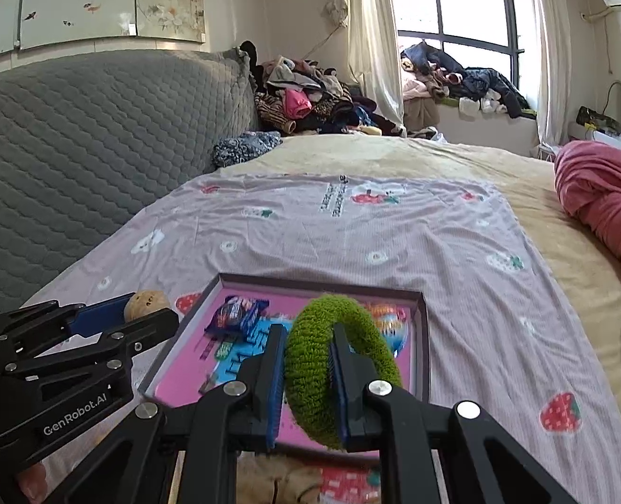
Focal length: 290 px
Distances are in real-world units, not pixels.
What is the direct line distance between the spot at column 148, row 144 and the spot at column 530, row 129? Roughly is fine.
roughly 2969 mm
How far away from the viewer does the spot at column 148, row 144 sit? Roughly is fine.
roughly 832 mm
the depth at the spot at column 530, row 129? Roughly is fine.
roughly 1967 mm
More than 200 mm between the camera and the spot at column 100, row 354? Write 1 for yes and 0 for no.
0
Is distance camera to the spot at column 495, row 88 smaller than 3000 mm? Write 1 for yes and 0 for no.
1
I want to know how far the spot at column 326, row 409 is from the spot at column 385, row 90. Roughly is fine.
roughly 2436 mm
